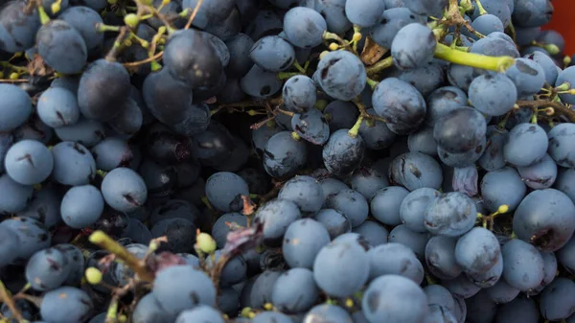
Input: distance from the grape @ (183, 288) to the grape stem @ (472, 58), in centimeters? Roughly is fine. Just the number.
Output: 10
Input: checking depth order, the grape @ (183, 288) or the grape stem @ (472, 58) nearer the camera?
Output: grape
